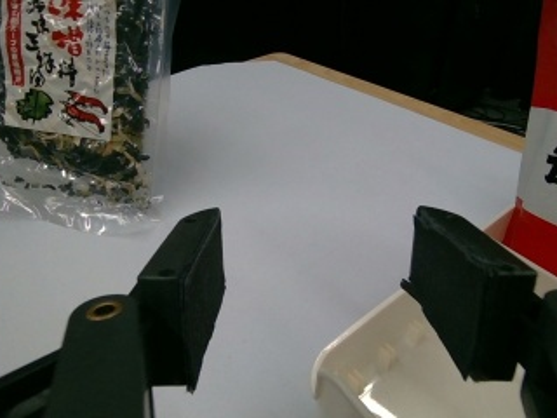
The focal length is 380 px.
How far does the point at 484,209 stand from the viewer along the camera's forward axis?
0.328m

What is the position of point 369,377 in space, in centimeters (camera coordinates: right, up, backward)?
(5.1, -9.3, -20.8)

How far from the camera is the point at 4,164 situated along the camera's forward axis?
0.375 m

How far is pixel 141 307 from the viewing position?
7.0cm

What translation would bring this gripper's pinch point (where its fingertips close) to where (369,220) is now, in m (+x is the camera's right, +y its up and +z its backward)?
(0.068, -0.003, -0.213)

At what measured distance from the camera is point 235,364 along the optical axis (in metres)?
0.229

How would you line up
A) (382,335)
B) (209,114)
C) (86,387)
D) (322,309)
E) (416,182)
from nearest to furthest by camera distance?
(86,387) < (382,335) < (322,309) < (416,182) < (209,114)

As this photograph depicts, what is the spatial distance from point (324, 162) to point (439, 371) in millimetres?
235

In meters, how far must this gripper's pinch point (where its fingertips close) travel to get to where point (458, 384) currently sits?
0.160

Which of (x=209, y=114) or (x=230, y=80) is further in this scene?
(x=230, y=80)

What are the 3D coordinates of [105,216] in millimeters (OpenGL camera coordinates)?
(-156, -7, -344)

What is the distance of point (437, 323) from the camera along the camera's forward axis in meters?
0.087

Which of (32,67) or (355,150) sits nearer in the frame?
(32,67)

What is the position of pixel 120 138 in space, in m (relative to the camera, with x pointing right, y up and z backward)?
(-0.140, 0.063, -0.339)

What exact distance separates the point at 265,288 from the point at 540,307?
21.8 centimetres

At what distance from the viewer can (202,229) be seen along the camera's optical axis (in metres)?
0.089

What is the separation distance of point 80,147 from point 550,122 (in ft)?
1.191

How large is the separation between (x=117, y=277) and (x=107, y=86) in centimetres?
16.5

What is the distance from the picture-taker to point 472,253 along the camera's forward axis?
0.075m

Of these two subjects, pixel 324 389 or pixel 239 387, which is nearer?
pixel 324 389

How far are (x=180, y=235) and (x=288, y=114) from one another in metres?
0.423

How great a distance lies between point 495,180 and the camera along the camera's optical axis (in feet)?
1.180

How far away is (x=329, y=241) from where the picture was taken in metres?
0.307

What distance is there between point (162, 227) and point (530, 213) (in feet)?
0.901

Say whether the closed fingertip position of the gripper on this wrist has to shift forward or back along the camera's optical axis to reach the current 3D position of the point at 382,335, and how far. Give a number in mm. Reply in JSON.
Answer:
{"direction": "forward", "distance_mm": 90}

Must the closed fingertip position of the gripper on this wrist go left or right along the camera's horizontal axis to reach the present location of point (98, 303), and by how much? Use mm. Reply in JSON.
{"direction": "left", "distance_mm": 44}

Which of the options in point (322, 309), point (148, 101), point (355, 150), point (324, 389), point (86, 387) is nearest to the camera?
point (86, 387)
